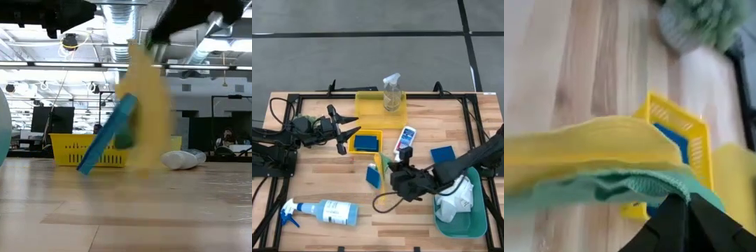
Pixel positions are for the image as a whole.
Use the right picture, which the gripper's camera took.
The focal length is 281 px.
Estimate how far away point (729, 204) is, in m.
0.471
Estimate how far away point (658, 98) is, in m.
0.335
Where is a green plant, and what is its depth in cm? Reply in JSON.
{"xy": [706, 19], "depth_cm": 41.3}
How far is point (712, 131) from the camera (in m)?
0.512
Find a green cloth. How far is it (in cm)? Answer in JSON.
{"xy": [619, 185], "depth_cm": 11.7}
